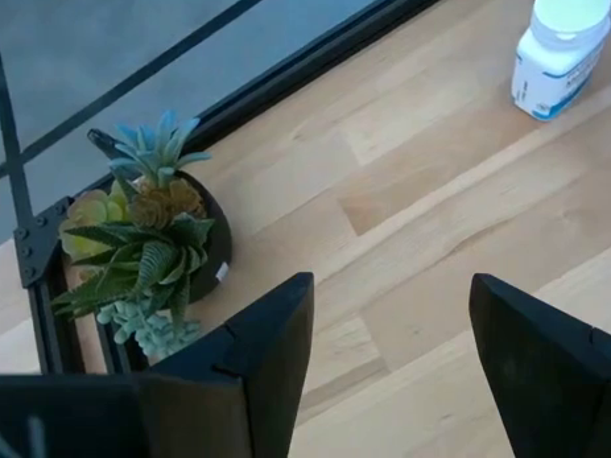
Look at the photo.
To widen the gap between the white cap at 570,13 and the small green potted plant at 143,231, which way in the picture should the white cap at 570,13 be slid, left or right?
right

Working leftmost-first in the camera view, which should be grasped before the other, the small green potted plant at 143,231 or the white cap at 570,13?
the small green potted plant

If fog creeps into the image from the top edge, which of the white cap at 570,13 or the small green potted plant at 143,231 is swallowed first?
the white cap

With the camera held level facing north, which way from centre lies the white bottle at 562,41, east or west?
east

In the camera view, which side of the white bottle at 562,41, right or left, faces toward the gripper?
left

